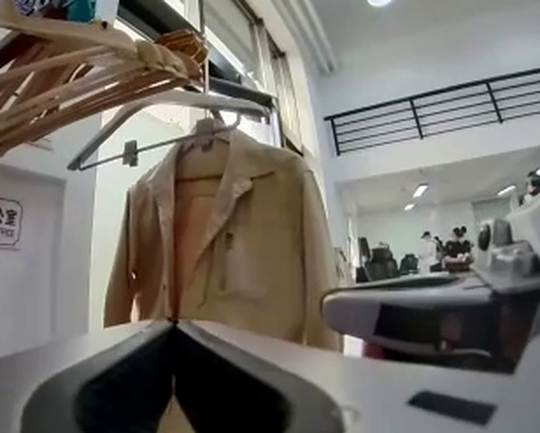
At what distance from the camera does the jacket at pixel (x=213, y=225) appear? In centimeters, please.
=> 50.7 centimeters
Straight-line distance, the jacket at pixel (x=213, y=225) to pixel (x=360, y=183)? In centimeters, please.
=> 393.6 centimeters
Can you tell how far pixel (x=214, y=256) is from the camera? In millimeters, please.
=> 519 millimeters
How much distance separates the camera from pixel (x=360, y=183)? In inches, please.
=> 162.5 inches
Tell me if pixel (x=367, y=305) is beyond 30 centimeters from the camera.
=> no
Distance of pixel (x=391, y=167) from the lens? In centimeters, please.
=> 388.2 centimeters
